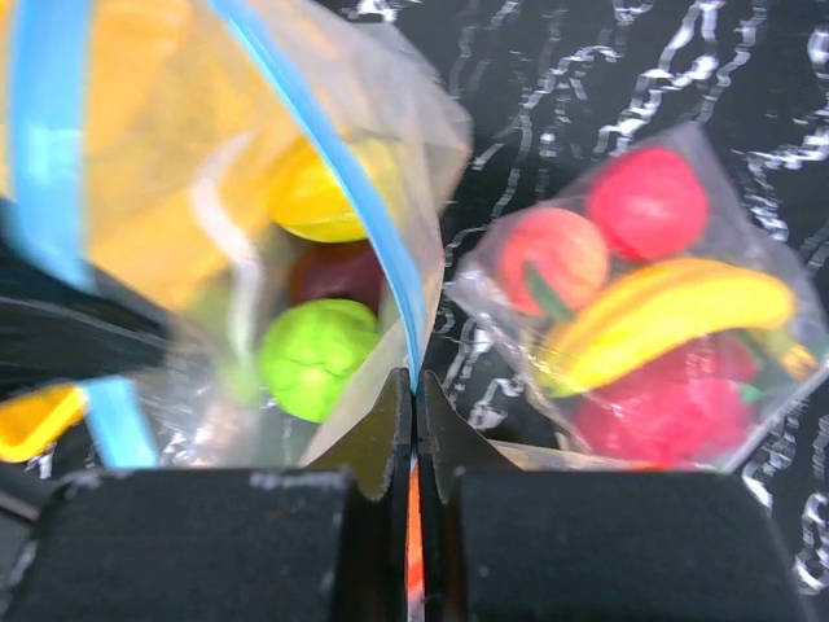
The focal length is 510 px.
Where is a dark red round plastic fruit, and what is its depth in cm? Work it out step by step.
Position in the image: (645, 200)
Endpoints: (617, 159), (681, 251)
Size in pixels = √((681 - 617)² + (251 - 159)²) = 112 px
True size ≈ 7.4 cm
Distance = focal length · true size / size in pixels = 510 · 7.4 / 112 = 33.7 cm
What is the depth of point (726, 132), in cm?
39.0
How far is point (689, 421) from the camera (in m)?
0.300
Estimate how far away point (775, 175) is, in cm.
38.9
